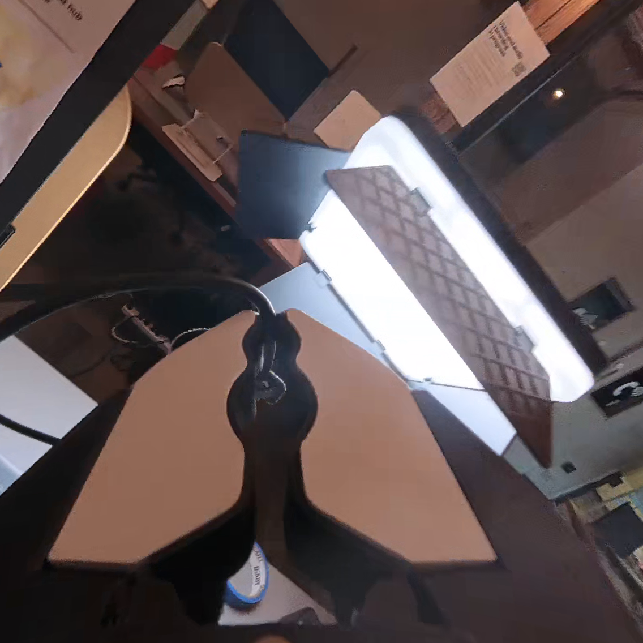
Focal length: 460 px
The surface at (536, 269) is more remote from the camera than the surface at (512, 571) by 22.0 centimeters.
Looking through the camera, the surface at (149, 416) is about 8.4 centimeters away.
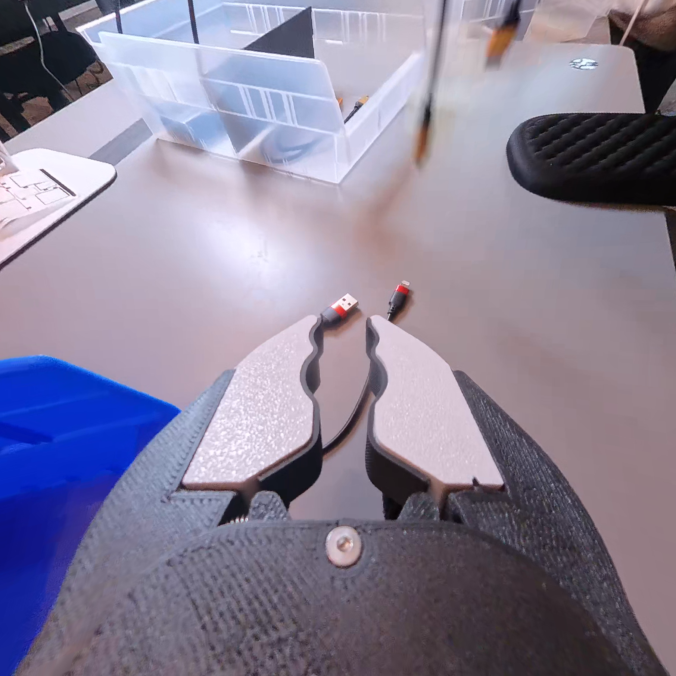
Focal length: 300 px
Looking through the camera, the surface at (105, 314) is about 24.7 centimeters away.
